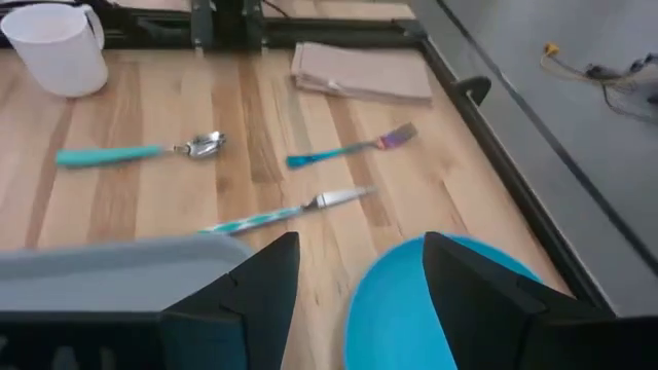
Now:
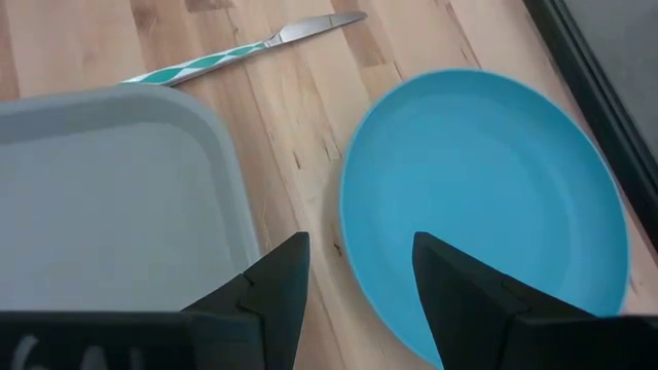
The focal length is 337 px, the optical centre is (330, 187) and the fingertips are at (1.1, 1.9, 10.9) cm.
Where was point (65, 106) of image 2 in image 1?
[161, 245]
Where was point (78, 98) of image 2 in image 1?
[171, 240]
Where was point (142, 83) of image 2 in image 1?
[213, 233]
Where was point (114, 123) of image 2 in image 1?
[188, 259]
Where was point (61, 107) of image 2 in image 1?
[159, 245]
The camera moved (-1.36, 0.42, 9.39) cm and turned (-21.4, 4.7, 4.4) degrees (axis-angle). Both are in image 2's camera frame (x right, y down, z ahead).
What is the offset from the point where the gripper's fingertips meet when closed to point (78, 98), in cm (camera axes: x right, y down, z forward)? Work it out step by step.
Same point in image 1: (171, 240)
Lens distortion: small
Corrected for the turn = (171, 240) rotated by (21.4, -4.7, -4.4) degrees = (135, 126)
Shift in x = 135 − 78 = 57 px
Pixels from centre = 135 − 330 = -195 px
Depth = (focal length × move right − pixels from centre × move ahead) ÷ shift = (337 × (-1.36) − (-195) × 9.39) ÷ 57 = (-458.32 − (-1831.05)) ÷ 57 = 1372.73 ÷ 57 = 24.1 cm
Right of the camera ≈ -18.3 cm
Down from the camera ≈ -6.5 cm
Offset = (right, down, depth) − fingertips = (-18.3, -6.5, 24.1) − (1.1, 1.9, 10.9) = (-19.4, -8.4, 13.2) cm
Between the fingers? no
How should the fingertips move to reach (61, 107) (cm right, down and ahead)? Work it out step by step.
Same point in image 1: (159, 245)
Lens distortion: small
Corrected for the turn = (159, 245) rotated by (21.4, -4.7, -4.4) degrees = (123, 132)
Shift in x = 123 − 61 = 62 px
Pixels from centre = 123 − 330 = -207 px
Depth = (focal length × move right − pixels from centre × move ahead) ÷ shift = (337 × (-1.36) − (-207) × 9.39) ÷ 62 = (-458.32 − (-1943.73)) ÷ 62 = 1485.41 ÷ 62 = 24.0 cm
Right of the camera ≈ -19.5 cm
Down from the camera ≈ -5.8 cm
Offset = (right, down, depth) − fingertips = (-19.5, -5.8, 24.0) − (1.1, 1.9, 10.9) = (-20.6, -7.7, 13.1) cm
Between the fingers? no
